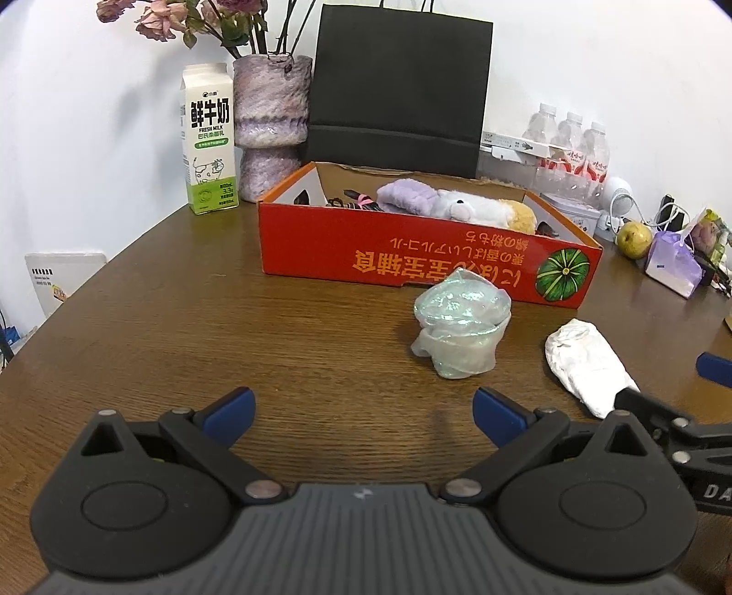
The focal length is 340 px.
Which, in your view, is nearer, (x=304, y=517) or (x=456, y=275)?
(x=304, y=517)

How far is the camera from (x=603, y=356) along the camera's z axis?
8.75 inches

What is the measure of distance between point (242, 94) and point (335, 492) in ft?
1.715

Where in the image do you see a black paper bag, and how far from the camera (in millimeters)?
(396, 89), 416 millimeters

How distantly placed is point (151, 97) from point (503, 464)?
0.776m

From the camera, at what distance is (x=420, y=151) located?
46.0 centimetres

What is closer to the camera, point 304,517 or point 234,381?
point 304,517

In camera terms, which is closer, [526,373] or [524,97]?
[526,373]

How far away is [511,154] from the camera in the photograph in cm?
45.2

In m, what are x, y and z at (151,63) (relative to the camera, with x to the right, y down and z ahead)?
(-0.426, -0.485, 0.454)

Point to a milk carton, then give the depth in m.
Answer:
(209, 140), 0.416 m

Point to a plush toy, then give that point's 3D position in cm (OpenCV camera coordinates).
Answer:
(458, 208), at (9.2, -9.5, 31.7)

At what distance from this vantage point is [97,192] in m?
0.595

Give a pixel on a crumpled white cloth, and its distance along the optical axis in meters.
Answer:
(583, 359), 0.219 meters

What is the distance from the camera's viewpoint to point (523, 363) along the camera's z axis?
23.4 centimetres

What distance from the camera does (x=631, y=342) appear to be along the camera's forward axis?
0.265 meters

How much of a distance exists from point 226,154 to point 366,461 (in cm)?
46.0

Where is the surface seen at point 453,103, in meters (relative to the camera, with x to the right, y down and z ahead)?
(0.128, -0.291, 0.418)

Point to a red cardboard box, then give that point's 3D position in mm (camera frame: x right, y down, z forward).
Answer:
[426,268], at (55, -33, 297)

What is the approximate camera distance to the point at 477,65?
379 millimetres

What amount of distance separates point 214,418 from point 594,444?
11.4 centimetres

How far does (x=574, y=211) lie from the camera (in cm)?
47.3
